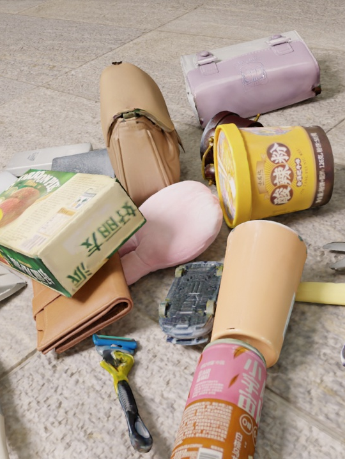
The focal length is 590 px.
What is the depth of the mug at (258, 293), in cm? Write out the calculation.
Opposite edges: (273, 221), (243, 341)
Actual span across the line of sight ≈ 11.3 cm
Span in the image = √((273 - 243)² + (341 - 221)²) = 124 px
Distance from the camera = focal length · actual span / span in the image = 590 · 11.3 / 124 = 53.8 cm
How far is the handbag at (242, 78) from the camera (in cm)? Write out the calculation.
Opposite edges: (187, 94), (318, 64)
Actual span across the line of sight ≈ 21.4 cm
Span in the image = √((318 - 187)² + (94 - 64)²) = 134 px
Distance from the camera = focal length · actual span / span in the image = 590 · 21.4 / 134 = 94.2 cm
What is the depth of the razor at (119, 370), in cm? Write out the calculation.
Opposite edges: (112, 336), (147, 452)
Actual span across the line of sight ≈ 10.5 cm
Span in the image = √((147 - 112)² + (452 - 336)²) = 121 px
Distance from the camera = focal length · actual span / span in the image = 590 · 10.5 / 121 = 51.2 cm
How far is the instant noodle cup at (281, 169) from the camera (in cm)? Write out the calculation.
Opposite edges: (214, 173), (333, 173)
Actual span across the line of sight ≈ 13.7 cm
Span in the image = 333 - 214 = 119 px
Distance from the camera = focal length · actual span / span in the image = 590 · 13.7 / 119 = 67.9 cm
